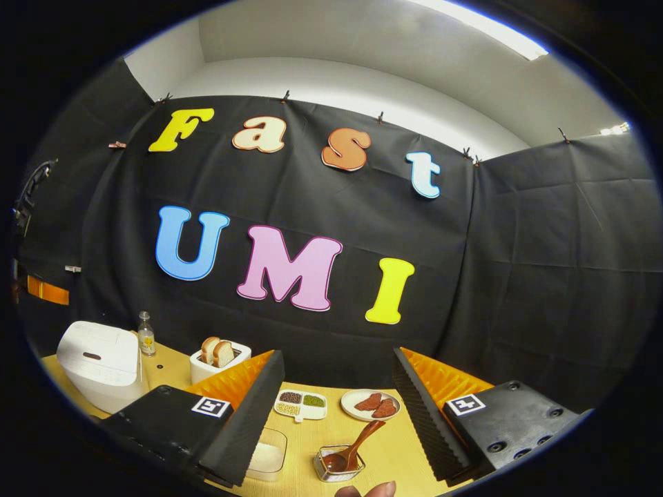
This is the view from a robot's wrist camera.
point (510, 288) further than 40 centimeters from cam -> Yes.
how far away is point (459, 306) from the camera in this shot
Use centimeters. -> 86.3 centimeters.
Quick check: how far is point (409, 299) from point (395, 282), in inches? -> 4.3 inches.
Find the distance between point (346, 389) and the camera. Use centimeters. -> 64.9 centimeters.
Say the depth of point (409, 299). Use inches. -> 34.5 inches.
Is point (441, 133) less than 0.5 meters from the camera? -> No.
